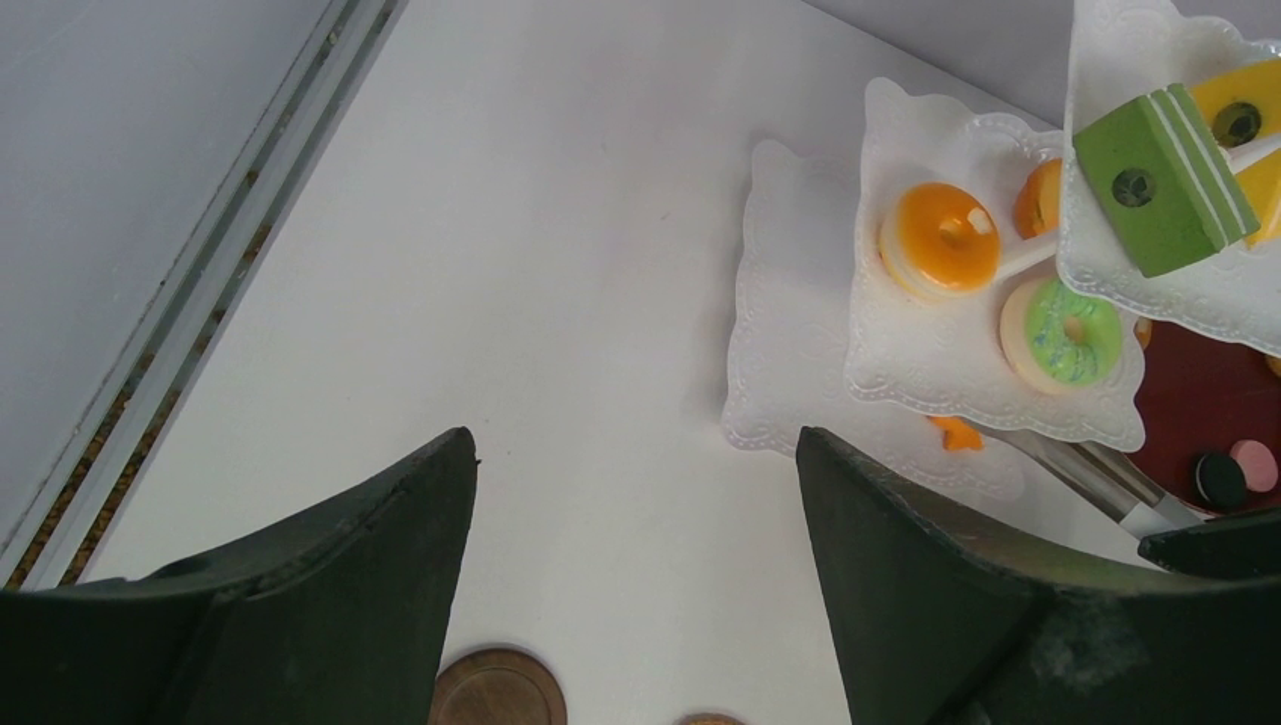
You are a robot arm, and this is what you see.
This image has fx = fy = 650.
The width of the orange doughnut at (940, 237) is 2.6 inches.
